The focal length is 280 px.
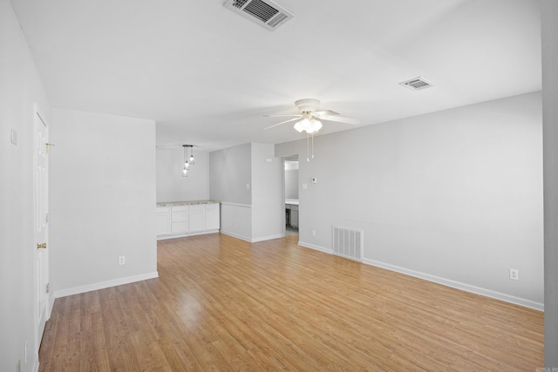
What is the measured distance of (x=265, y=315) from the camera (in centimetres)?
300

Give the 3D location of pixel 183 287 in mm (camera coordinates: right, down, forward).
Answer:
(-1341, 1421, 3867)

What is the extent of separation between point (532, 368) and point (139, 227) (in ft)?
15.0

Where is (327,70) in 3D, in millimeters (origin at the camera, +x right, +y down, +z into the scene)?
(429, -1027, 2438)

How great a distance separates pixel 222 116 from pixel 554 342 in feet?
12.9

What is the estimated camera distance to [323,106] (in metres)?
3.57

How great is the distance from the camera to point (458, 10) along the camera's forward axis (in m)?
1.64

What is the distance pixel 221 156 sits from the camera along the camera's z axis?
318 inches

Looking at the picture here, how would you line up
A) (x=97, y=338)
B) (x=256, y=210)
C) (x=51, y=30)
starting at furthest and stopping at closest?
1. (x=256, y=210)
2. (x=97, y=338)
3. (x=51, y=30)

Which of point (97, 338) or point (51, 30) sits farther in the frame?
point (97, 338)

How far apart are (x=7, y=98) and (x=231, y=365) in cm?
229

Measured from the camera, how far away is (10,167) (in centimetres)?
154

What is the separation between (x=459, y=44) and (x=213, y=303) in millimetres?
3502

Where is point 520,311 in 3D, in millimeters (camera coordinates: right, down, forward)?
(2685, 1393, 3055)

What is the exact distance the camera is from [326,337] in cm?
256

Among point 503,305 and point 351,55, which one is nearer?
point 351,55

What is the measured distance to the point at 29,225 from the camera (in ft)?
6.49

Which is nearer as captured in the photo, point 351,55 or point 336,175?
point 351,55

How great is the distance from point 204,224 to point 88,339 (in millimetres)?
5127

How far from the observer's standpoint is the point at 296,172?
9422 mm

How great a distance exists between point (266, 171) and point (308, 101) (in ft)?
12.5

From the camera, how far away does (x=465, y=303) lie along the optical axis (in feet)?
10.7

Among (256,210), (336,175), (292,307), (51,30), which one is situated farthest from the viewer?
(256,210)
